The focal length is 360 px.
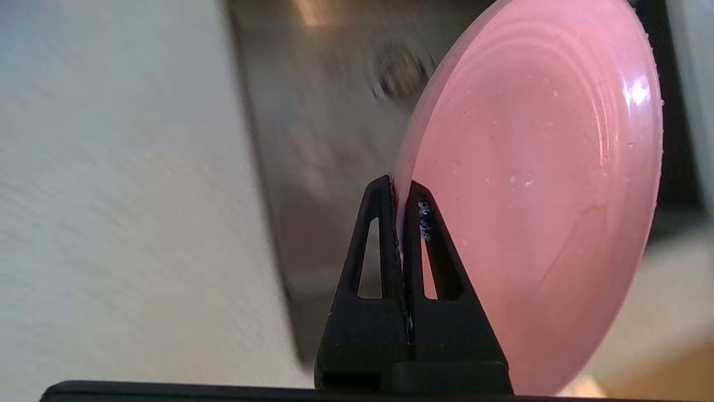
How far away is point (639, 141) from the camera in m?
0.197

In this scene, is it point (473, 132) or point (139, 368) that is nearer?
point (473, 132)

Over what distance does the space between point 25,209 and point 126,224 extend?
0.052 m

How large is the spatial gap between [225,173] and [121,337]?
0.121 m

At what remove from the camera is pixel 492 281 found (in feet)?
0.596

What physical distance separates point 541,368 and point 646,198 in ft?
0.371

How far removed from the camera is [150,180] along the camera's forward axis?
0.764ft

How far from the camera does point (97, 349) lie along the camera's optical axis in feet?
0.719

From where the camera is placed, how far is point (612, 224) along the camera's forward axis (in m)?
0.207

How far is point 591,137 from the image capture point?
19.3cm

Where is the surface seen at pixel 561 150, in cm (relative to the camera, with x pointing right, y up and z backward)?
(10.5, 2.8, -18.7)

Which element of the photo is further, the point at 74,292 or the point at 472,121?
the point at 74,292

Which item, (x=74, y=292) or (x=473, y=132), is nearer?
(x=473, y=132)

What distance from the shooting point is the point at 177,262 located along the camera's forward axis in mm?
236

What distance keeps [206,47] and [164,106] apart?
0.051m

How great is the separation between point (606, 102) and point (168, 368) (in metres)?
0.302

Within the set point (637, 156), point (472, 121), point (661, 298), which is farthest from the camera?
point (661, 298)

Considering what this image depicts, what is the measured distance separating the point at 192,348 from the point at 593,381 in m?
0.399

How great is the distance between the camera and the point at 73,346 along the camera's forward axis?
215mm

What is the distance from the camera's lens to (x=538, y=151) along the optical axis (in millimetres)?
179

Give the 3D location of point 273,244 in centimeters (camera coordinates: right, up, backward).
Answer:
(-6.1, -2.9, -26.0)

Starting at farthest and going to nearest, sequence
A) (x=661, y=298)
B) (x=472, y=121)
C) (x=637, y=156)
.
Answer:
(x=661, y=298), (x=637, y=156), (x=472, y=121)

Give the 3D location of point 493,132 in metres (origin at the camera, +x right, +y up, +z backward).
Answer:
(0.060, 0.032, -0.161)
